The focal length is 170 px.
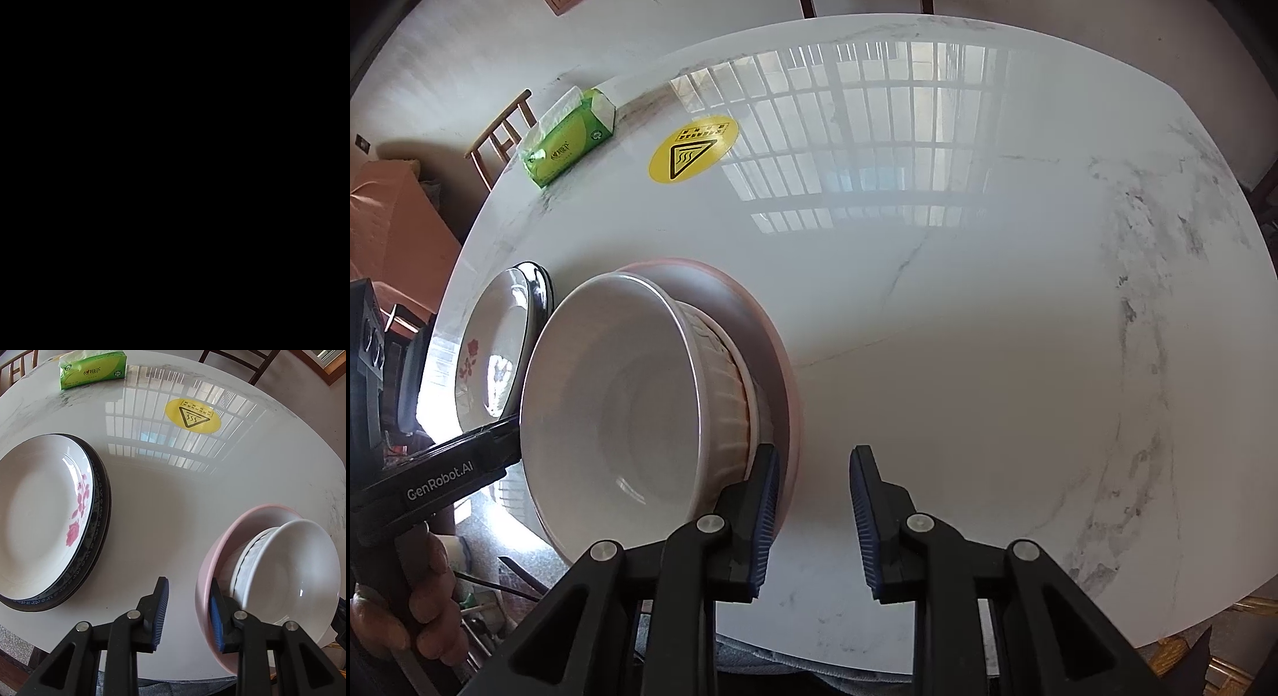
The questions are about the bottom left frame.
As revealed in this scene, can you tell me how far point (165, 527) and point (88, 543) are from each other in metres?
0.08

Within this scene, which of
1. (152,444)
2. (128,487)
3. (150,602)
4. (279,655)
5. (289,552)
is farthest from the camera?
(152,444)

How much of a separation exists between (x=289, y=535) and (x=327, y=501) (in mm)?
336

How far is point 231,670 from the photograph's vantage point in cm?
8.0

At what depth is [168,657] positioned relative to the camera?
0.478 ft

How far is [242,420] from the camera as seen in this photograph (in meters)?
0.28

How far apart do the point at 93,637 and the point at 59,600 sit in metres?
0.09

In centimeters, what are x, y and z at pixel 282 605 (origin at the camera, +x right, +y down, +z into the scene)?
(11.2, 8.4, 13.6)

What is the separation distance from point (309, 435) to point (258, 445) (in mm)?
357

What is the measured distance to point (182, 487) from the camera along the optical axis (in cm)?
20.4

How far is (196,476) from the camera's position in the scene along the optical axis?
0.21 m

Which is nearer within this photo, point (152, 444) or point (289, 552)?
point (289, 552)

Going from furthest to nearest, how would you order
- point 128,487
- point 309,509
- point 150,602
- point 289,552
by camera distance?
1. point 309,509
2. point 128,487
3. point 289,552
4. point 150,602

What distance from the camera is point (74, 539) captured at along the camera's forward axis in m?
0.13

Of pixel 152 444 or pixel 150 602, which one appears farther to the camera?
pixel 152 444

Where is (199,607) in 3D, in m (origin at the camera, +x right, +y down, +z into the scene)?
(0.016, 0.050, 0.093)

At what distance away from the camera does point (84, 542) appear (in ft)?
0.42

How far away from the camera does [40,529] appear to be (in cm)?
13.9

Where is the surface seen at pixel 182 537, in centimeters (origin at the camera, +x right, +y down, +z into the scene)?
(1.1, 1.6, 18.7)

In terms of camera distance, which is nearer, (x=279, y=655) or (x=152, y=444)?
(x=279, y=655)

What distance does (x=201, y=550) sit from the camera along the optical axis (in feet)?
0.62

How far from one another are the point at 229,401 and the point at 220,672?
0.49 m

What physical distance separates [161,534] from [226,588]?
0.10 metres
